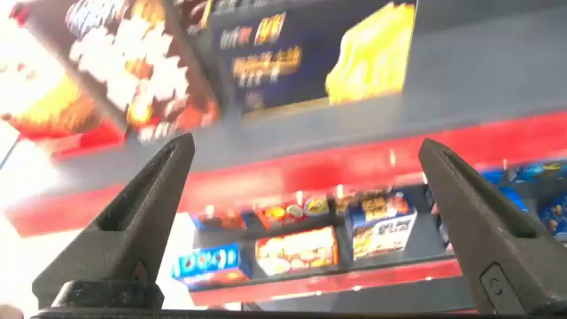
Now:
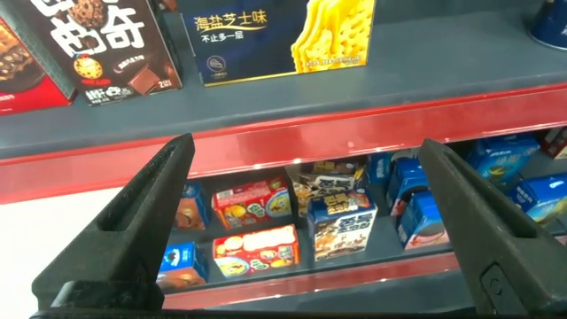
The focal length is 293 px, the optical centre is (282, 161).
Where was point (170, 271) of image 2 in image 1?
[217, 271]
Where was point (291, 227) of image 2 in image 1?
[330, 228]
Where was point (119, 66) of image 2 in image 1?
[166, 106]
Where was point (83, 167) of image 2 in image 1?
hidden
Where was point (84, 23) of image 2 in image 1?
[135, 74]
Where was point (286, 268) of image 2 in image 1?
[326, 267]
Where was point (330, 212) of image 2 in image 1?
[368, 217]
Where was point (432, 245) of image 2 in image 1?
hidden
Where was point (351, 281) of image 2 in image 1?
[390, 279]
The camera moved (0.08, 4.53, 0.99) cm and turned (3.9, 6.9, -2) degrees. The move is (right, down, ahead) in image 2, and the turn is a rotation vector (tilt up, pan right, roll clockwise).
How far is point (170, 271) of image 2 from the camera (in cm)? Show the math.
In image 1: (217, 271)
Lens distortion: small
Without the rotation = (217, 271) rotated by (-3.9, -6.9, 2) degrees = (172, 296)
Disparity in y = 296 - 271 = 25 px
Pixels from centre = 296 - 161 = 135 px
Depth = (focal length * move down - pixels from centre * move ahead) / disparity = (293 * 4.53 - 135 * 0.99) / 25 = (1327.29 - 133.65) / 25 = 1193.64 / 25 = 47.7 cm
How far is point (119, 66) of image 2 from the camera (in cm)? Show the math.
In image 1: (166, 106)
Lens distortion: small
Without the rotation = (166, 106) rotated by (-3.9, -6.9, 2) degrees = (126, 119)
Disparity in y = 119 - 66 = 53 px
Pixels from centre = 119 - 161 = -42 px
Depth = (focal length * move down - pixels from centre * move ahead) / disparity = (293 * 4.53 - (-42) * 0.99) / 53 = (1327.29 - (-41.58)) / 53 = 1368.87 / 53 = 25.8 cm
